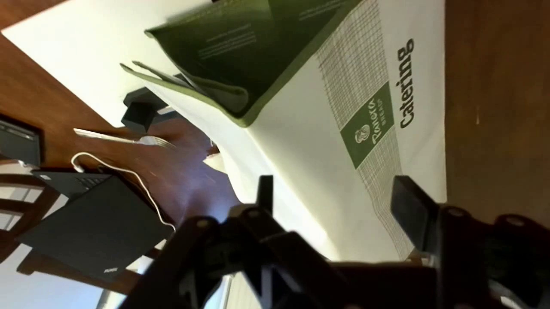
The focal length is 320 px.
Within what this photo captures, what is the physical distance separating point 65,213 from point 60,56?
1.343ft

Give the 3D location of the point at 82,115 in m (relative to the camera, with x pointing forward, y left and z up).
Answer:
(0.555, 0.342, 0.071)

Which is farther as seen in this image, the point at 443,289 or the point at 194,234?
the point at 194,234

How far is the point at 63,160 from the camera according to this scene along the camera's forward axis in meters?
0.70

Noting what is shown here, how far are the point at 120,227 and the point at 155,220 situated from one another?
9.7 cm

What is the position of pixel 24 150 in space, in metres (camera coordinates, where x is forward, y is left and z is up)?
(0.665, 0.532, 0.012)

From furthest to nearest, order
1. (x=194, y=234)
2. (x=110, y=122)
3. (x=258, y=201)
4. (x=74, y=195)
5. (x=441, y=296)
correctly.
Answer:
(x=74, y=195)
(x=110, y=122)
(x=258, y=201)
(x=194, y=234)
(x=441, y=296)

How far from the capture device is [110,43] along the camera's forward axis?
1.344 feet

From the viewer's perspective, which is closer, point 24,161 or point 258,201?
point 258,201

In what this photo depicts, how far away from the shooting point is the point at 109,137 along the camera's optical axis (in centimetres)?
59.3

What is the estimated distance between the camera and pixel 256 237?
10.5 centimetres

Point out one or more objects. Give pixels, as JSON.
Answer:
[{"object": "white carrier bag", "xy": [318, 158]}]

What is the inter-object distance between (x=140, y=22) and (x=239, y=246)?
35.9 cm

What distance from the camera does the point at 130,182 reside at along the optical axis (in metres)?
0.75

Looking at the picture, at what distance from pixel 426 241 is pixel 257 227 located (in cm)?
7.4

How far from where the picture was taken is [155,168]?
675 mm

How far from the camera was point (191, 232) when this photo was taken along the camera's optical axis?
10.8cm

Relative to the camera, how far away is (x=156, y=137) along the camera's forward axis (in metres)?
0.57
